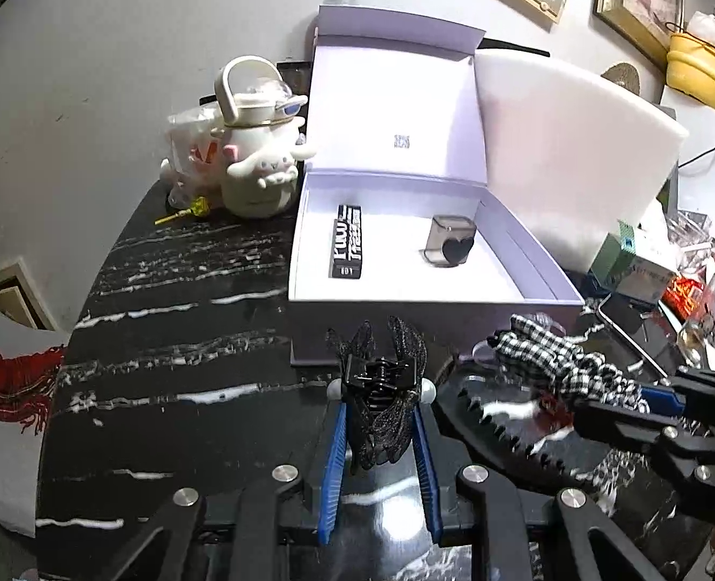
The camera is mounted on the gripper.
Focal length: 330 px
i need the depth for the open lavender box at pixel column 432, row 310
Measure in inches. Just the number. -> 7.9
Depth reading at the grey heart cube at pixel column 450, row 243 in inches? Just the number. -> 12.0
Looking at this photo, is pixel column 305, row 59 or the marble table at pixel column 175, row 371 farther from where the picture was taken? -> pixel column 305, row 59
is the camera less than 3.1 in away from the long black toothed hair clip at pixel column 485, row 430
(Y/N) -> N
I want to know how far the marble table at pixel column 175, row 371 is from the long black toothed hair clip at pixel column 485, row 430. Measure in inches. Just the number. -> 8.4
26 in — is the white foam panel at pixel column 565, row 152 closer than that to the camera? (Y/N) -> Y
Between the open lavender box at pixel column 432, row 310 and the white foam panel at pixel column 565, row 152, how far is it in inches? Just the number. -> 10.8
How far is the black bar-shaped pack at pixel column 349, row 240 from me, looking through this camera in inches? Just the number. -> 12.2
